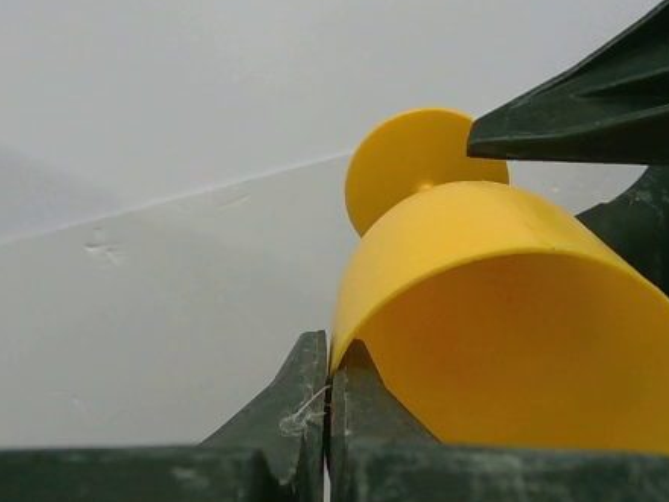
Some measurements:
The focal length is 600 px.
Prompt: Looking at this photo, would you say point 259,294 is nearer to the camera than point 470,295?
Response: no

Prompt: How far are point 44,81 and point 149,231 from each other? Answer in inches. Roughly is fine. Leave out the unit.
Response: 6

Prompt: Give the depth of point 44,81 relative to the camera. Answer in inches. Roughly is fine. Leave out the unit.
Response: 20

Prompt: How far from the camera would you say point 272,41 is? Answer in inches. Roughly is fine. Leave out the unit.
Response: 20

Prompt: Checking: how far is point 140,266 from my camera right now? Answer in inches. Roughly is fine. Leave out the unit.
Response: 20

Prompt: does the camera sit more than 33 inches from point 149,231
Response: no

Prompt: From point 470,295, how far is point 224,352? Answer in inches. Roughly is fine. Leave out the unit.
Response: 15

Prompt: Please report the distance between the lens and point 224,352. Answer in inches. Roughly is fine. Leave out the unit.
Response: 21

